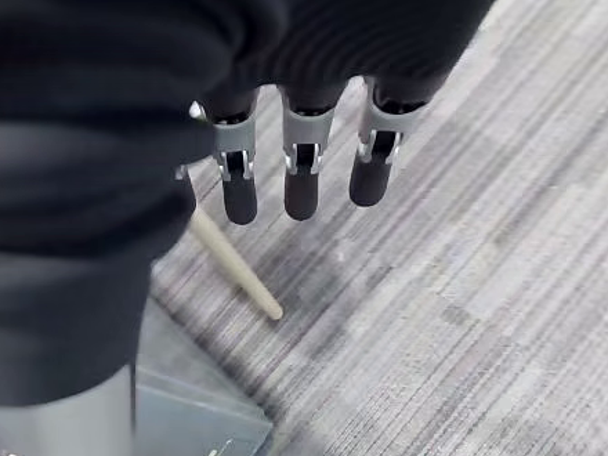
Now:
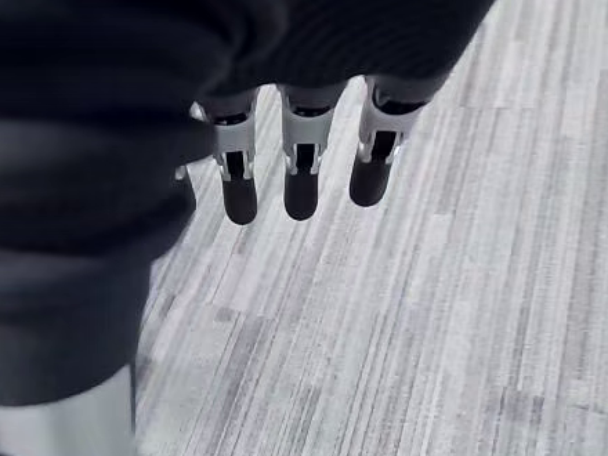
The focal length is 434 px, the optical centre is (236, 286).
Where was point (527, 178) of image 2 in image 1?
out of view
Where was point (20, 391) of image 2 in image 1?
on the gripper
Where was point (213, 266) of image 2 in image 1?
[462, 252]
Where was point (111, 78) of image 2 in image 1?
on the gripper
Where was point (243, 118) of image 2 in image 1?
on the gripper
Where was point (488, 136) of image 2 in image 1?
out of view
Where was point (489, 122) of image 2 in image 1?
out of view
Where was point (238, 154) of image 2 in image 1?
on the gripper
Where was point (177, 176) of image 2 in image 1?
on the gripper
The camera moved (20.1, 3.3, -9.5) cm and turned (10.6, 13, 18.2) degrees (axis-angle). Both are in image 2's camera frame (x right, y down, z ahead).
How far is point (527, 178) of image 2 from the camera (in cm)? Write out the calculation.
Match in image 1: out of view, so can't triangulate
Depth by eye ≈ 67.5 cm
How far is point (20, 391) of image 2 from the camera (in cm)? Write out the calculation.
Match in image 1: it moves with the camera, so can't triangulate
Depth by eye ≈ 5.9 cm
